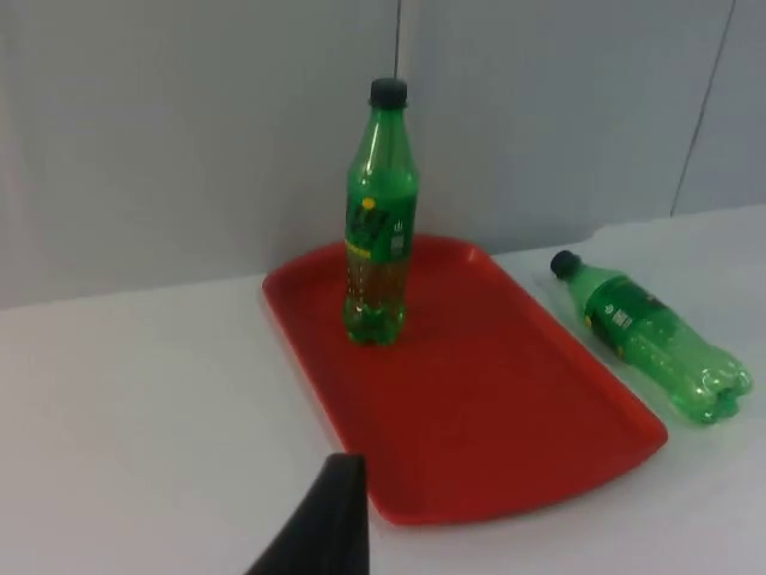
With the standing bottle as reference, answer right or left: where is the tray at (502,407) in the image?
right
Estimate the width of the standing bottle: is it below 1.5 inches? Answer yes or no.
no
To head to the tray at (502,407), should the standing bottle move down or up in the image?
down
